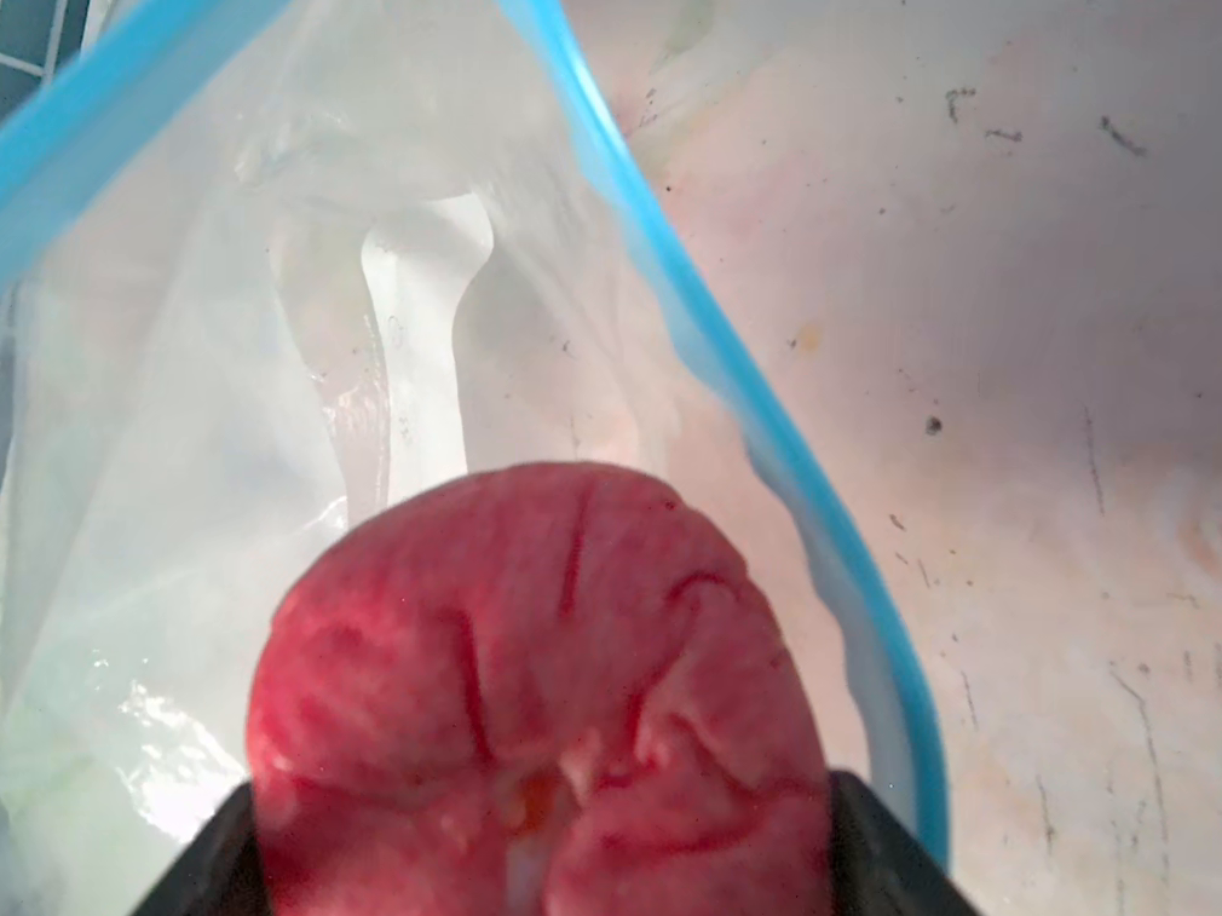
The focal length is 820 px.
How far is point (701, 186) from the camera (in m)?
0.212
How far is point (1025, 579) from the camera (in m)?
0.154
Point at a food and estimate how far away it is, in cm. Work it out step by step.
Pixel: (535, 753)
Opposite edges: (251, 764), (819, 748)
Apparent size = √((819 - 251)² + (764 - 748)²) = 568 px
Actual size ≈ 5.7 cm
Depth = focal length · actual size / apparent size = 820 · 5.7 / 568 = 8.2 cm
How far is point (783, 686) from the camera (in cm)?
8.3
